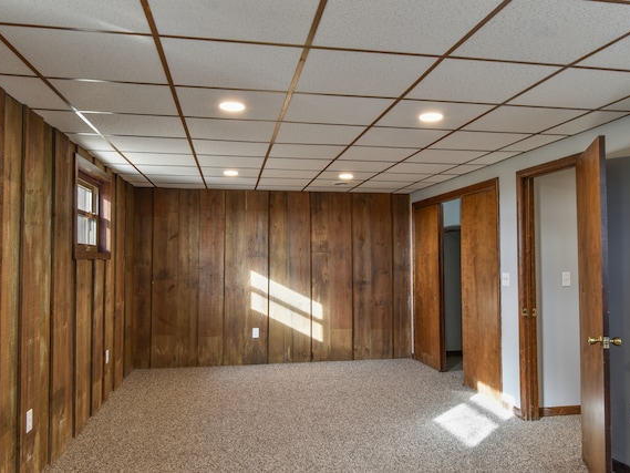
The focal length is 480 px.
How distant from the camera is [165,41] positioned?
1876 millimetres

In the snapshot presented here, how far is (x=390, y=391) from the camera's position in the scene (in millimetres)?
4803

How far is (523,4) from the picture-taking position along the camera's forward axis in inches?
62.7

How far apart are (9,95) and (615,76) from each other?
9.99 feet

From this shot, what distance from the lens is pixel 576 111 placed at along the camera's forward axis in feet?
9.09

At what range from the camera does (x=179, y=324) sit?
6.06m

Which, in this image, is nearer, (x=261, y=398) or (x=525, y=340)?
(x=525, y=340)

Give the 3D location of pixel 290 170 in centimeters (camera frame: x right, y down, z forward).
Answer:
(-24, -66, 478)

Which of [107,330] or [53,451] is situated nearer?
[53,451]

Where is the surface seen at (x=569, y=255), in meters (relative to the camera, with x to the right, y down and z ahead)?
(2.17, 0.16, 4.05)

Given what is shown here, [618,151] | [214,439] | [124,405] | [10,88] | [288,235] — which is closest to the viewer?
[10,88]

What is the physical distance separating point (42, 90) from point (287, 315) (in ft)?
14.1

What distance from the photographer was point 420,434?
142 inches

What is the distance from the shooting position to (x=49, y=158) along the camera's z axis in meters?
3.19

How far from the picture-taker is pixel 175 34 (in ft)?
5.97

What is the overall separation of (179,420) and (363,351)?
9.74 ft

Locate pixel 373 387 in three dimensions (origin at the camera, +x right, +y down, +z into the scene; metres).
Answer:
(0.61, 1.56, 4.98)

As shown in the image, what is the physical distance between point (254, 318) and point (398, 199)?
2501 millimetres

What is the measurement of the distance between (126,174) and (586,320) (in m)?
4.38

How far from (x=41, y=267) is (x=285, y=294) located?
3.55 meters

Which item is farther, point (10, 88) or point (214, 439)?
point (214, 439)

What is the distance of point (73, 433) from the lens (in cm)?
365

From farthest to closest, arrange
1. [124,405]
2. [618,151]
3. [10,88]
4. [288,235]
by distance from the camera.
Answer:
[288,235], [124,405], [618,151], [10,88]
